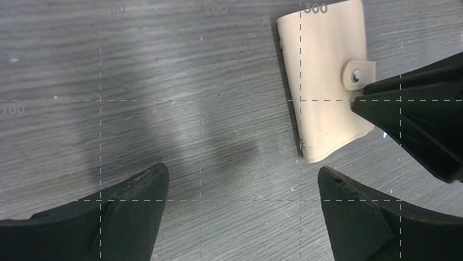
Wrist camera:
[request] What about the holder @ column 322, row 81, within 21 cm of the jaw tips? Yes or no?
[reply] Yes.
